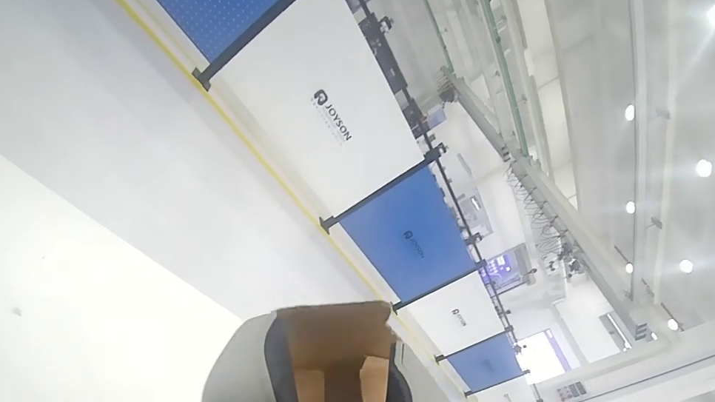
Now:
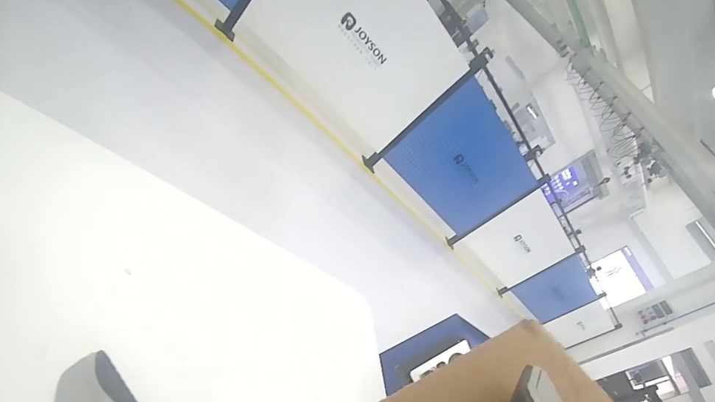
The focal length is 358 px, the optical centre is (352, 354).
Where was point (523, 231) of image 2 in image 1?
[460, 306]
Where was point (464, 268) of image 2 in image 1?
[406, 333]
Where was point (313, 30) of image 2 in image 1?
[287, 98]
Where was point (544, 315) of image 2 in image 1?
[475, 384]
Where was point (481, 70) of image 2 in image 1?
[434, 162]
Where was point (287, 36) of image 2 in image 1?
[262, 98]
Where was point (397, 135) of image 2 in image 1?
[353, 204]
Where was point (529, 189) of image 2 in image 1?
[468, 270]
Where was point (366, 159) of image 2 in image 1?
[322, 221]
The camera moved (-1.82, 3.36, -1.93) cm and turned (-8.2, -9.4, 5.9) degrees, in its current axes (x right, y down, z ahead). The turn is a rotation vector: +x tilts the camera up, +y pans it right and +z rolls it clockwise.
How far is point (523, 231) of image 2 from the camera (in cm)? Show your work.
In image 1: (460, 306)
Lens distortion: small
Corrected for the turn = (460, 306) rotated by (8.2, 9.4, -5.9) degrees = (524, 232)
Disparity in x = 524 - 523 = 1 px, too small to triangulate
Depth by eye: about 398.7 cm
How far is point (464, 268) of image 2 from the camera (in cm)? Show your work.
In image 1: (406, 333)
Lens distortion: small
Corrected for the turn = (406, 333) rotated by (8.2, 9.4, -5.9) degrees = (465, 270)
Disparity in y = 270 - 268 = 2 px, too small to triangulate
Depth by eye: about 420.9 cm
